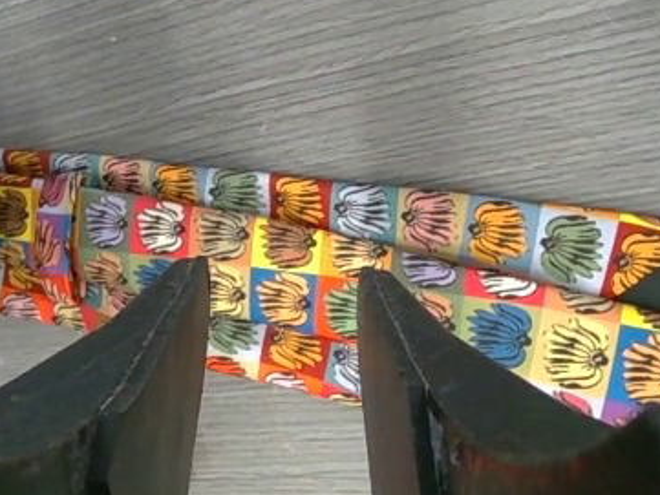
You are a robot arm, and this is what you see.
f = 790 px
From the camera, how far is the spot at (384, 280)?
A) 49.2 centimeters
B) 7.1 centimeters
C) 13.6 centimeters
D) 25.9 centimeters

C

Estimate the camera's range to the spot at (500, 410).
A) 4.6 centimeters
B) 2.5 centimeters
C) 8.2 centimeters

C

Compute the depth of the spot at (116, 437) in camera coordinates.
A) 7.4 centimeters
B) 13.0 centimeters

A

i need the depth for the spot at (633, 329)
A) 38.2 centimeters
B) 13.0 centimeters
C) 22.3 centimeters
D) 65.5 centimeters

C

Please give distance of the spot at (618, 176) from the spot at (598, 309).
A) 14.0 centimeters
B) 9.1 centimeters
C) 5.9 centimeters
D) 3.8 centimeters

D

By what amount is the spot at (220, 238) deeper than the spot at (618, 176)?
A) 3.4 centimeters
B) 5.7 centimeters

A

